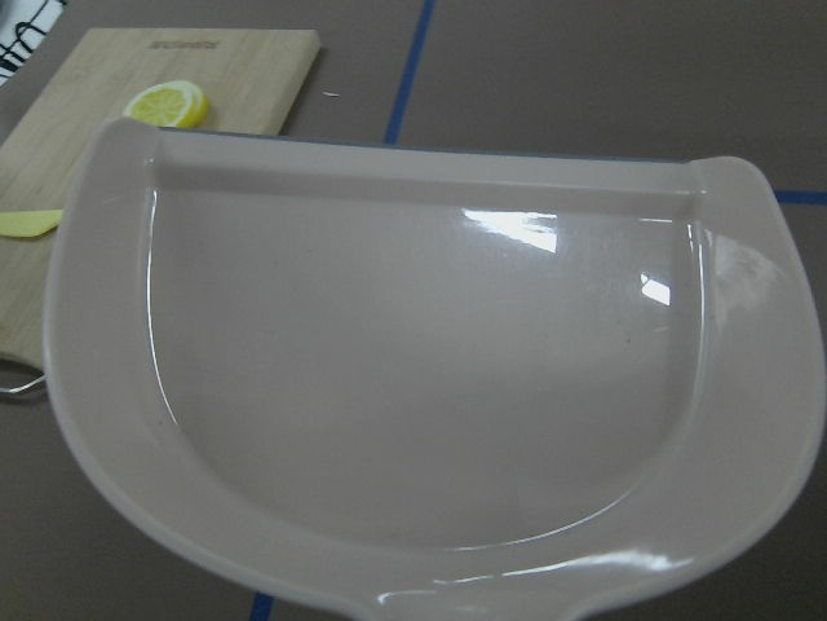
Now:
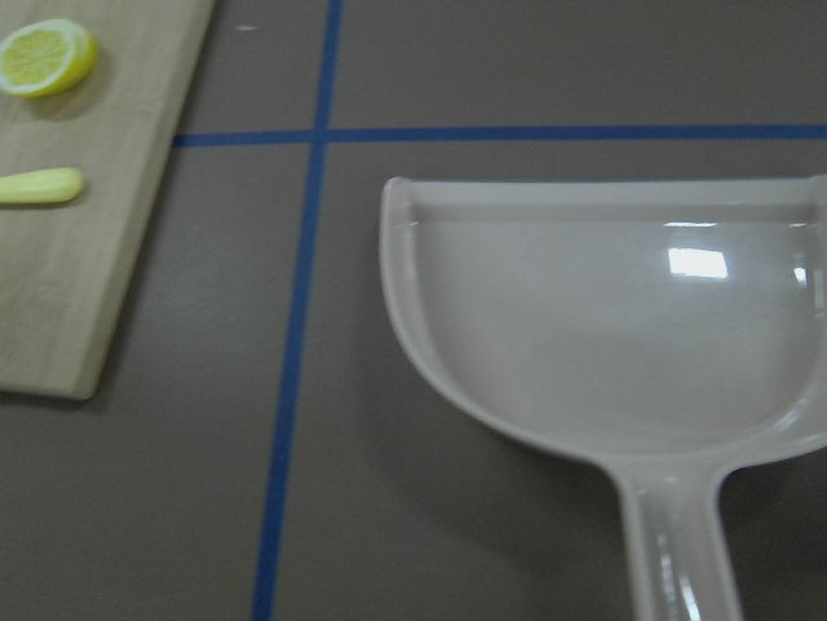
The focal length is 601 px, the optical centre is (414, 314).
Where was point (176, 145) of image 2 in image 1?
hidden
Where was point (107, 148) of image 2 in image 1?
hidden
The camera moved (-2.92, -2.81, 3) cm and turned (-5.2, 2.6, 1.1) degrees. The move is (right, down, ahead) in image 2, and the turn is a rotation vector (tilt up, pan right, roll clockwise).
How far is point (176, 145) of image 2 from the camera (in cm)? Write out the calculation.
Same point in image 1: hidden, so can't triangulate
Depth ~ 38.2 cm
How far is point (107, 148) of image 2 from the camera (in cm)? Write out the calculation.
Same point in image 1: hidden, so can't triangulate
Depth ~ 36.8 cm
